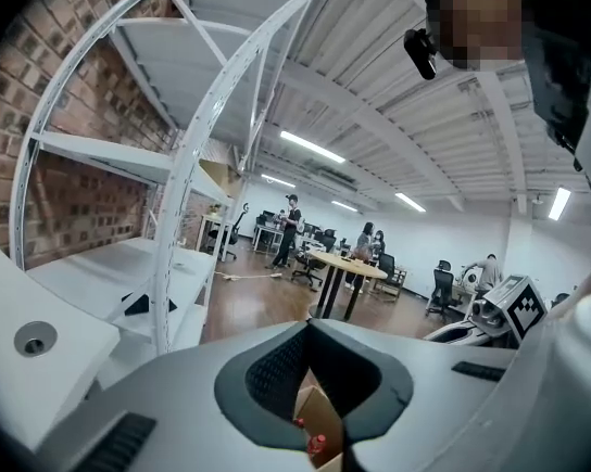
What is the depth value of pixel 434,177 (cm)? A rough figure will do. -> 241 cm
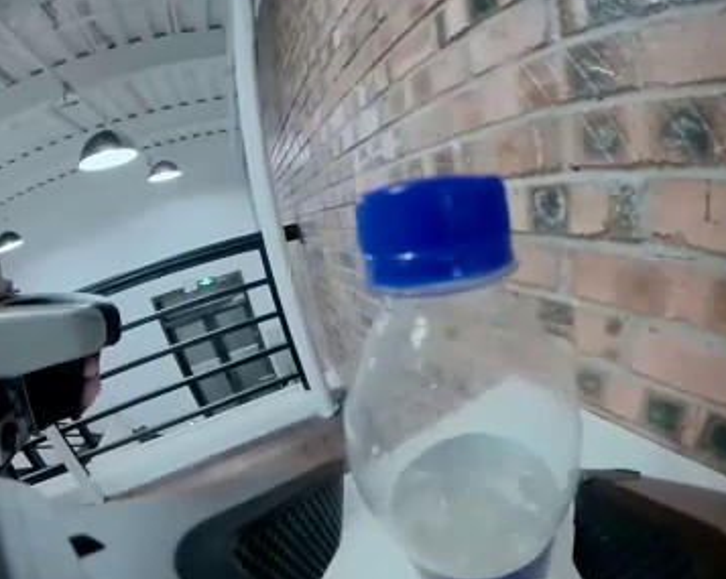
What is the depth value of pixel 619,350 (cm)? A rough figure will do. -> 21 cm
